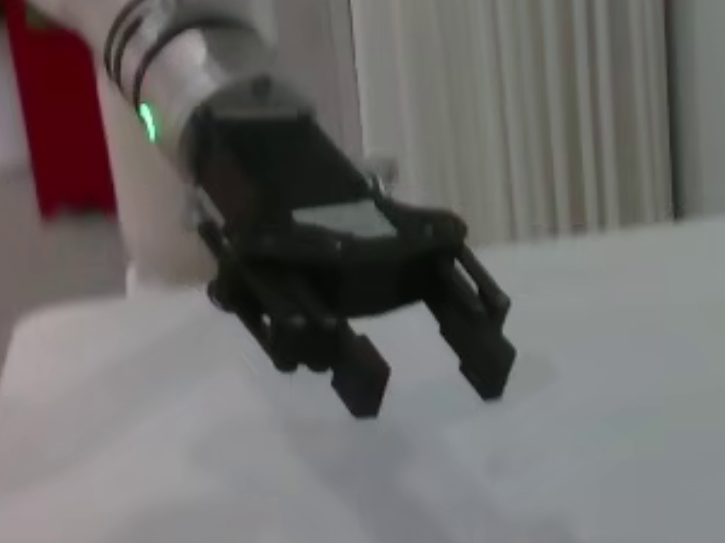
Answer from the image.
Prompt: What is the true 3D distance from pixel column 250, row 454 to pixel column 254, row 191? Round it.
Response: 20 cm.

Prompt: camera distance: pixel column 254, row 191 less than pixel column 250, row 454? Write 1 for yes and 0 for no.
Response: 1

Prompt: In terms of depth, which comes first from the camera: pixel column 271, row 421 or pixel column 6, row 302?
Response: Pixel column 271, row 421.

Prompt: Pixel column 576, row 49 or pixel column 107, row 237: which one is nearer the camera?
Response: Pixel column 576, row 49.

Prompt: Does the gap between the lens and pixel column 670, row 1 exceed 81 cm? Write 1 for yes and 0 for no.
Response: 1

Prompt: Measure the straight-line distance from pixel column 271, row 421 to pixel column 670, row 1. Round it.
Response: 101 cm.

